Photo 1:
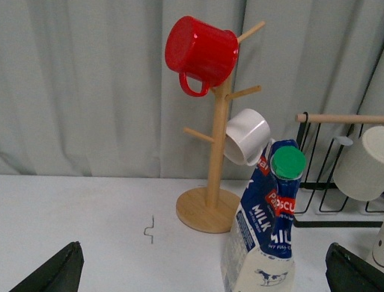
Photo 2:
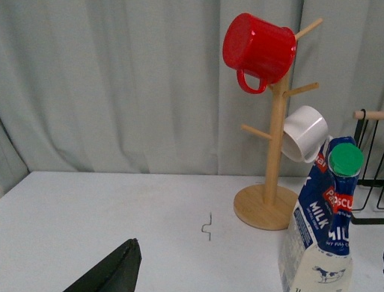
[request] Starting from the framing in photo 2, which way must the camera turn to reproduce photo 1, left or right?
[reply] right
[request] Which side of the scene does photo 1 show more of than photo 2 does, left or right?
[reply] right
